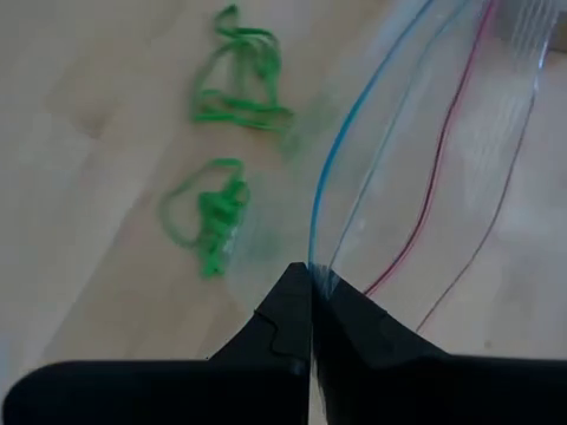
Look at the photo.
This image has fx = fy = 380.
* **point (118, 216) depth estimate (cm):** 25.4
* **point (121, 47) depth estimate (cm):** 27.2
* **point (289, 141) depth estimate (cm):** 30.3
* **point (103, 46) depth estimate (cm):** 26.8
